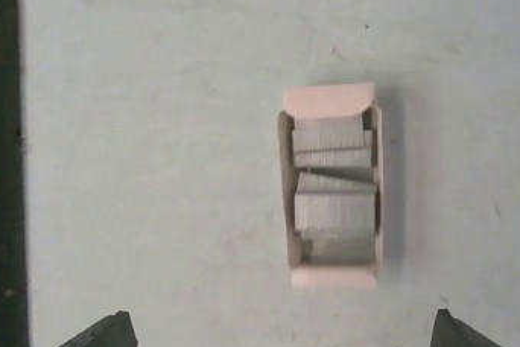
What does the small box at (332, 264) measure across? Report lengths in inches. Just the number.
1.3
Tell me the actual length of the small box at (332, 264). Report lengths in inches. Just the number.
2.6
